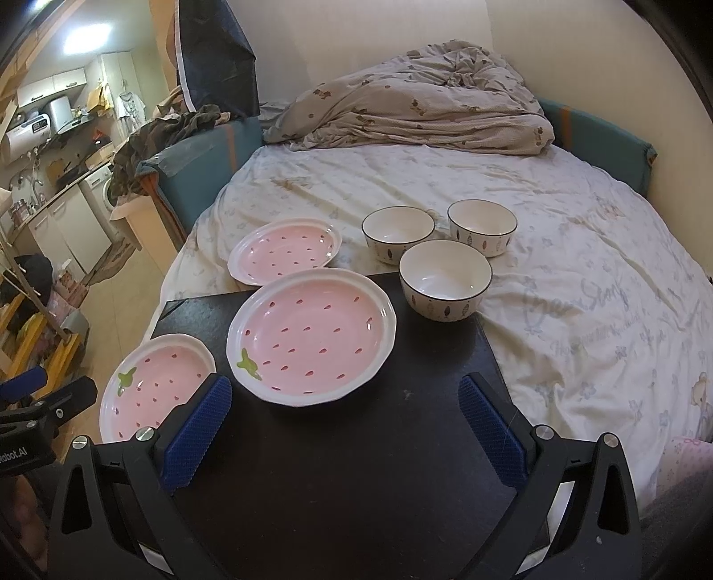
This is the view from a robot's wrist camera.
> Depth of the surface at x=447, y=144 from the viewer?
approx. 822 millimeters
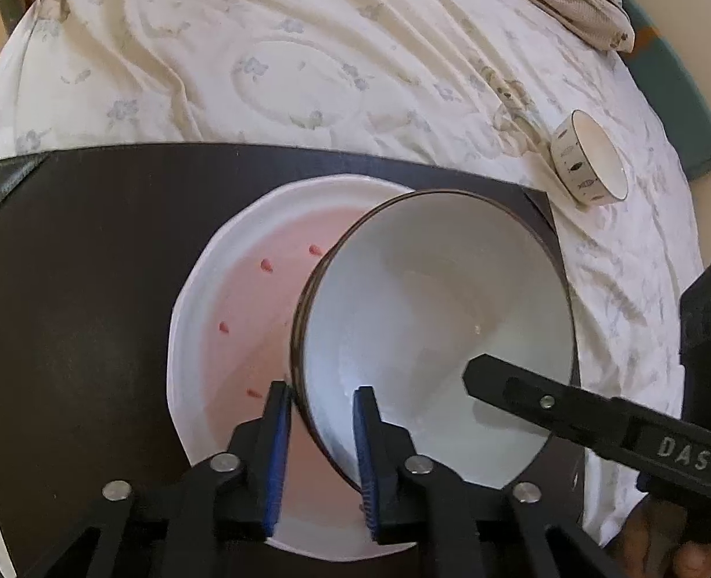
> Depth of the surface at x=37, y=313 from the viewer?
approx. 141 millimeters
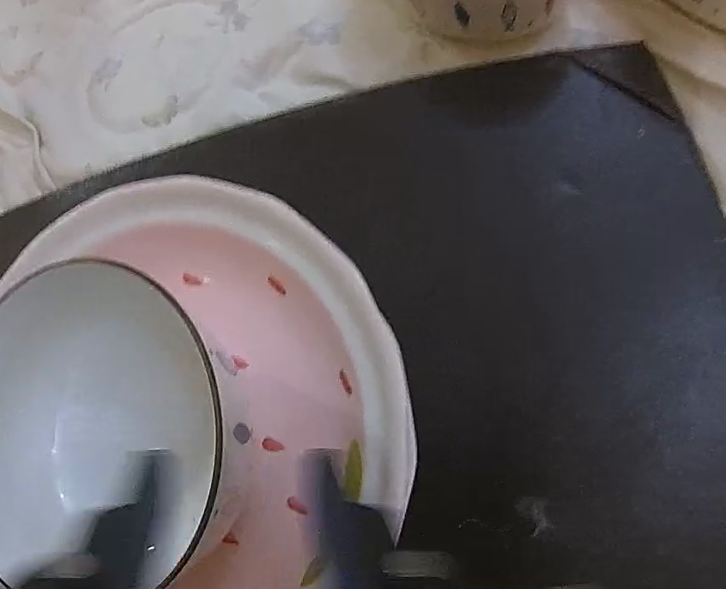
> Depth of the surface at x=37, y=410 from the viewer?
approx. 145 millimeters
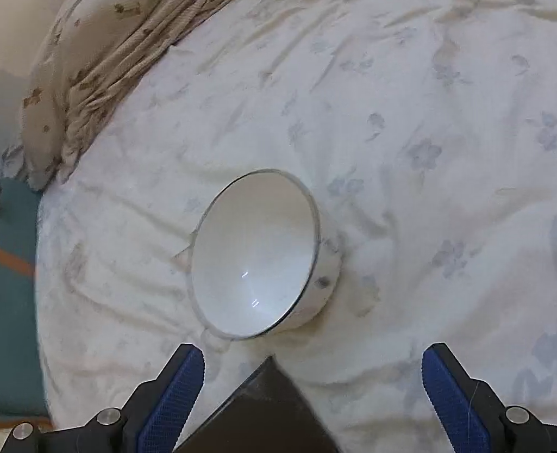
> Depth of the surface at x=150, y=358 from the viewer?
approx. 349 millimeters
